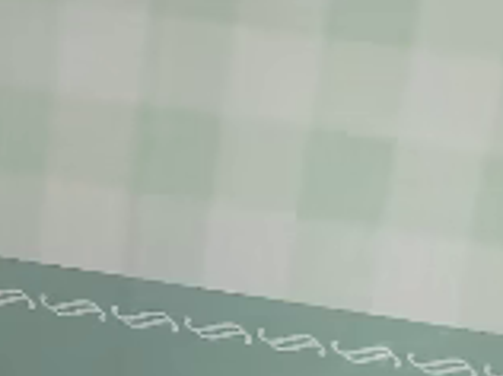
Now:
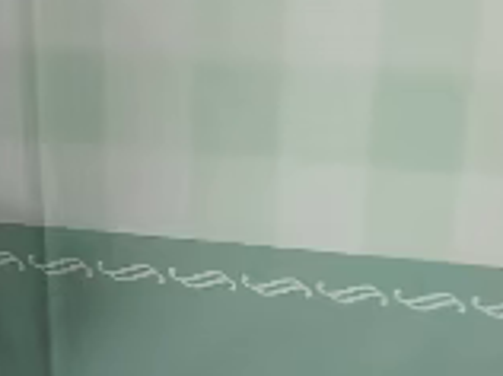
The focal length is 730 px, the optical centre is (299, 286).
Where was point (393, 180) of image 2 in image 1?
[491, 255]
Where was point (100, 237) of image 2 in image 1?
[190, 291]
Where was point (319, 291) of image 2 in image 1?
[409, 361]
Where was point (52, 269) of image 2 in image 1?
[136, 320]
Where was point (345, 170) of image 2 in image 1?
[445, 242]
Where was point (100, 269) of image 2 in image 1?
[185, 324]
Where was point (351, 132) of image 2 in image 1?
[454, 206]
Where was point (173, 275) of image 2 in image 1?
[261, 335]
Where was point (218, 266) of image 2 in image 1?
[308, 328]
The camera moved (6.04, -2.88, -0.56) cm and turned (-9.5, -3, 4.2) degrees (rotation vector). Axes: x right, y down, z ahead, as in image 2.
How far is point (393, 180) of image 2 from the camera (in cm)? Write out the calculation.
Match in image 1: (491, 255)
Lens distortion: small
Corrected for the turn = (491, 255) rotated by (9.5, 3, -4.2) degrees = (530, 114)
Parallax in x = 530 - 393 = 137 px
Pixels from centre = 530 - 299 = 231 px
Depth = (focal length * move right - pixels from centre * move ahead) / parallax = (730 * 6.04 - 231 * (-0.56)) / 137 = (4409.2 - (-129.36)) / 137 = 4538.56 / 137 = 33.1 cm
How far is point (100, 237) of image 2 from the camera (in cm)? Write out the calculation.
Match in image 1: (190, 291)
Lens distortion: small
Corrected for the turn = (190, 291) rotated by (9.5, 3, -4.2) degrees = (224, 176)
Parallax in x = 224 - 100 = 124 px
Pixels from centre = 224 - 299 = -75 px
Depth = (focal length * move right - pixels from centre * move ahead) / parallax = (730 * 6.04 - (-75) * (-0.56)) / 124 = (4409.2 - 42) / 124 = 4367.2 / 124 = 35.2 cm
